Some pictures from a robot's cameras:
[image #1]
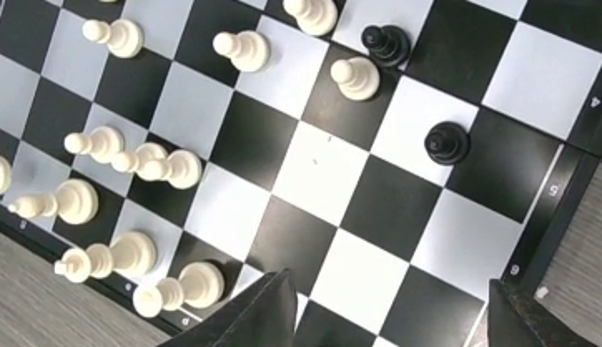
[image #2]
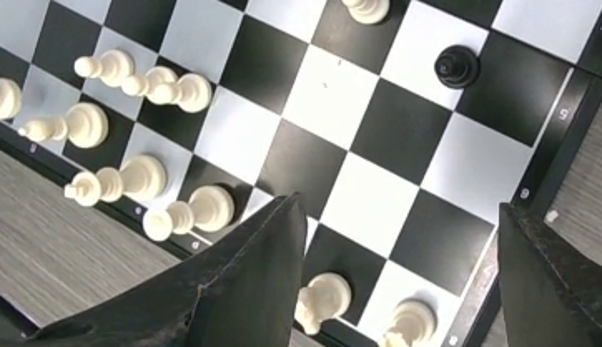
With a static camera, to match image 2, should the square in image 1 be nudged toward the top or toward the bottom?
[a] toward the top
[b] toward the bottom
[a]
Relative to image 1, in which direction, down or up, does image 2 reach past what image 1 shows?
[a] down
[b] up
[a]
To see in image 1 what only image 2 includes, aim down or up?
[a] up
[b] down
[b]
